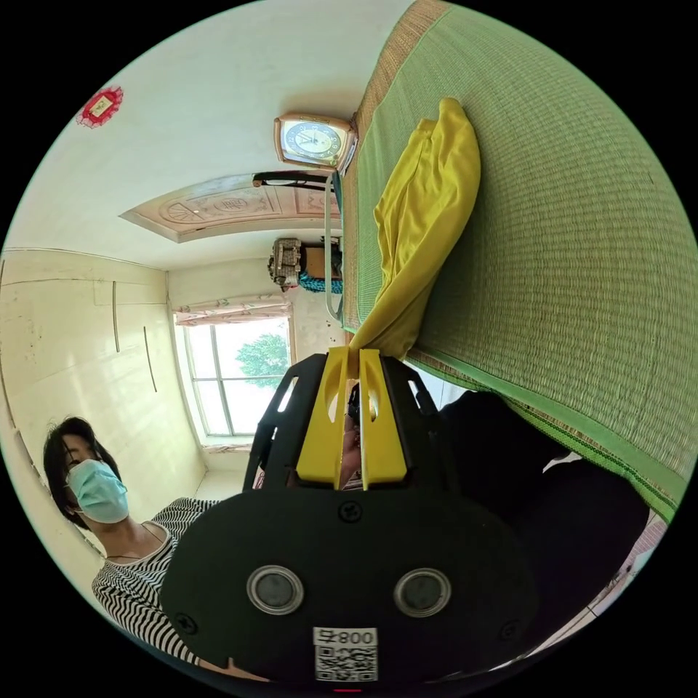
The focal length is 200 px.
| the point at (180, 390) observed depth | 2.87 metres. |
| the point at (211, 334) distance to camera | 2.88 metres. |
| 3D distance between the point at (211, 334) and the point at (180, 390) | 1.26 metres. |
